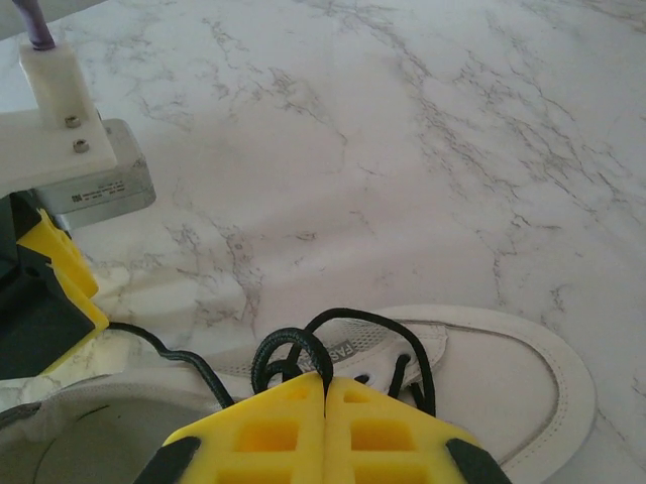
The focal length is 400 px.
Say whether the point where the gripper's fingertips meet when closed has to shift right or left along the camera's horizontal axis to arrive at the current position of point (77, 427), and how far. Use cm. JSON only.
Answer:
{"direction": "left", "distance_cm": 9.4}

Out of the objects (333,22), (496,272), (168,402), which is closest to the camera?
(168,402)

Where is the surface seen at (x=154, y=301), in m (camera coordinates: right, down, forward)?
(-0.102, 0.035, 0.241)

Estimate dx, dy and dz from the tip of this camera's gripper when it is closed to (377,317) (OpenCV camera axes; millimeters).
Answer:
(26, -1, 101)

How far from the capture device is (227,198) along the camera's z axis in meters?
0.285

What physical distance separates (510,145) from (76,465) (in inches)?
12.43

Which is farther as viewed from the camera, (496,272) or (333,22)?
(333,22)

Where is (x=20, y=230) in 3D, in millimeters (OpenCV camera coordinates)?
(-150, -7, 196)

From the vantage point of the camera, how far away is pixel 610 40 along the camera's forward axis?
1.172 feet

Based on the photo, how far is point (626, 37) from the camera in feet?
1.172

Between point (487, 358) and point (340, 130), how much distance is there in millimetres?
203

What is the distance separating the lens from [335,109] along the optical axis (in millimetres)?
333

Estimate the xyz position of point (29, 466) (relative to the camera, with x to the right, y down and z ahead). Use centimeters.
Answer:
(-10.5, 7.9, 14.1)

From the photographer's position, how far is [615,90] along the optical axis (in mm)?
318

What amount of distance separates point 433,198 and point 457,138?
0.212ft

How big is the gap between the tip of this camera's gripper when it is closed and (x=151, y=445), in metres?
0.105

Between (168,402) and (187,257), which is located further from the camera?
(187,257)

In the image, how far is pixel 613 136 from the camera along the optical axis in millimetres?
289

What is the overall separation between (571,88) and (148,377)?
369 mm

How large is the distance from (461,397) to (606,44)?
1.169 ft

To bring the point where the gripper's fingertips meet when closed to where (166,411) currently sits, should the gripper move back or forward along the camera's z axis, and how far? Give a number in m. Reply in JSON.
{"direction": "forward", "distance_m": 0.058}

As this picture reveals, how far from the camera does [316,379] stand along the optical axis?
0.087m

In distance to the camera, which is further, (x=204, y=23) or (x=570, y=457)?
(x=204, y=23)

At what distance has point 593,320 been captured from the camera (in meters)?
0.213

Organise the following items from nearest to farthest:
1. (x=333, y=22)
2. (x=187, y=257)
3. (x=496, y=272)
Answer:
(x=496, y=272) → (x=187, y=257) → (x=333, y=22)

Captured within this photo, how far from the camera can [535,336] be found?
19.5 cm

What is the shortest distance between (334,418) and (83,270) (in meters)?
0.216
